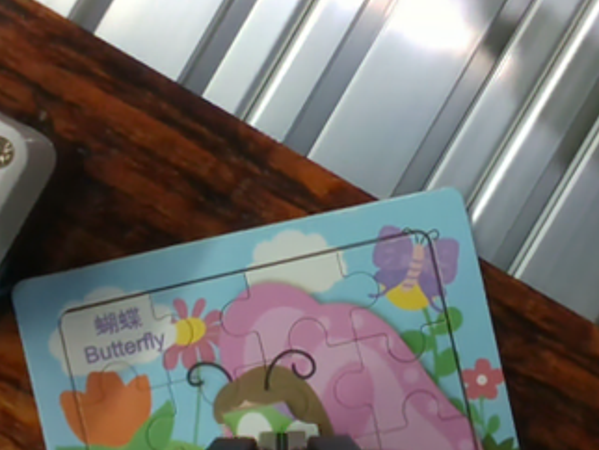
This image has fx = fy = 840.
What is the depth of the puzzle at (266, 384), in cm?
26.9
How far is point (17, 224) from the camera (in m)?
0.225
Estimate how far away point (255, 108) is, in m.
0.275
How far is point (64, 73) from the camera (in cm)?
27.0
